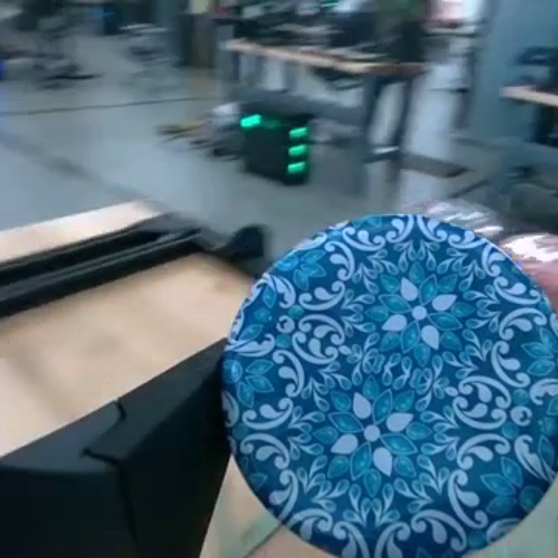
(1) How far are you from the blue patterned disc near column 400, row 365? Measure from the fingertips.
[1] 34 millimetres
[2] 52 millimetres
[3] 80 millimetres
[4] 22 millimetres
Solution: 4
